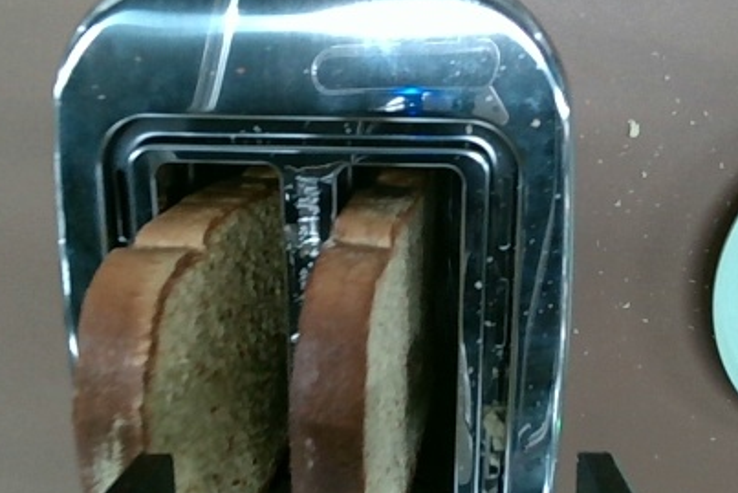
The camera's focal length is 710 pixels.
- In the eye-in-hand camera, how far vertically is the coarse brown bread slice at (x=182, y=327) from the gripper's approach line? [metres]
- up 0.029m
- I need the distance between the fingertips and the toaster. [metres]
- 0.102m
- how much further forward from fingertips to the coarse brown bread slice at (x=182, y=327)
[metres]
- 0.020m
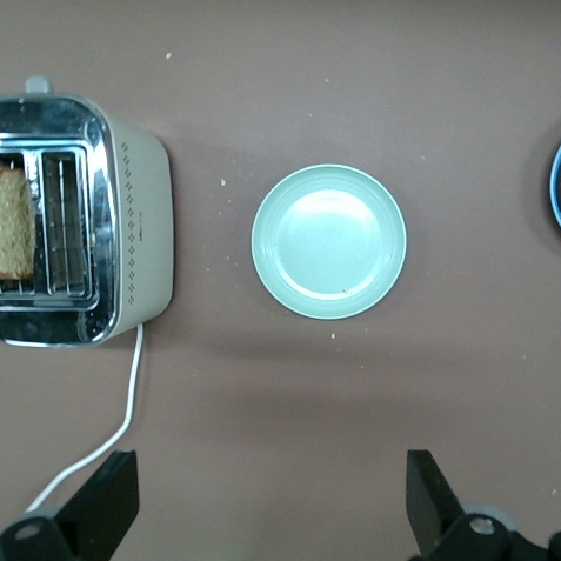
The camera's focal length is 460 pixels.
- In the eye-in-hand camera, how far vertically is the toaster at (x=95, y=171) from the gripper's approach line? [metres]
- up 0.149m
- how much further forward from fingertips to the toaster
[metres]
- 0.283m
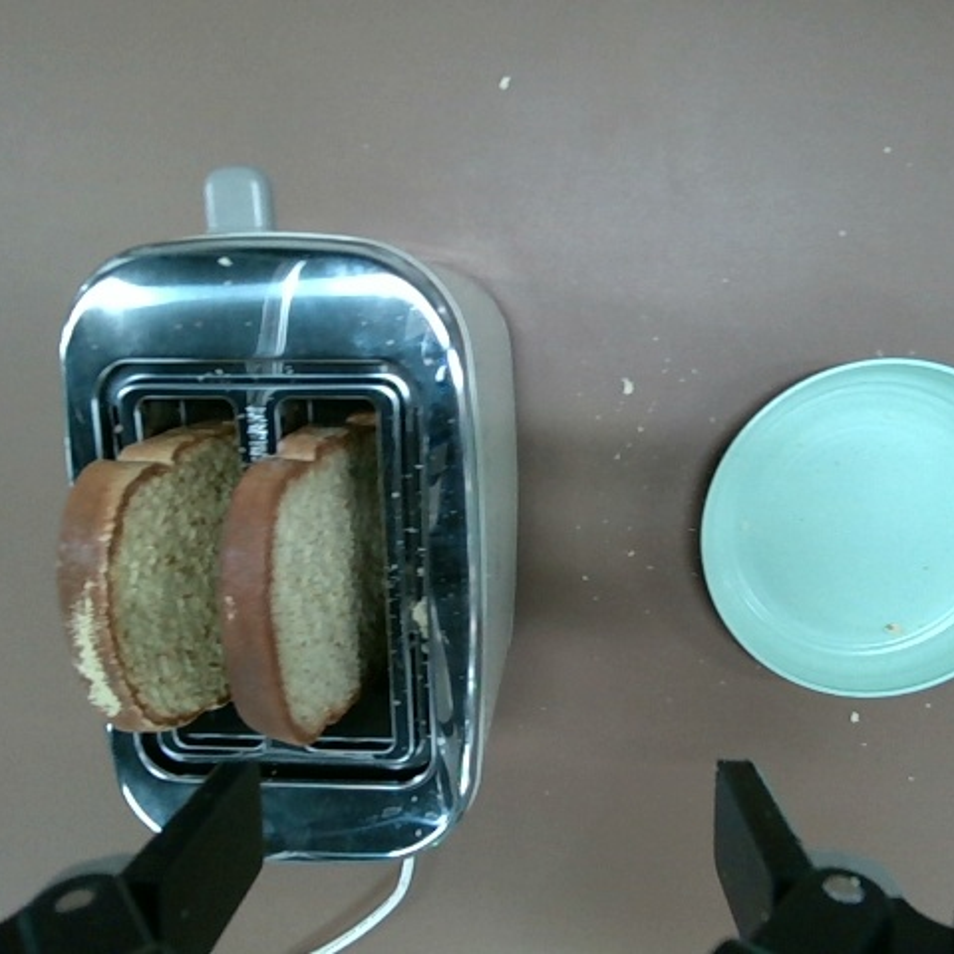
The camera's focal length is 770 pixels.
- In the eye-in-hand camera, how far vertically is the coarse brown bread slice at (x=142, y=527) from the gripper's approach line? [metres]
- up 0.040m
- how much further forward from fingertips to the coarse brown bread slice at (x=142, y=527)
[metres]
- 0.093m
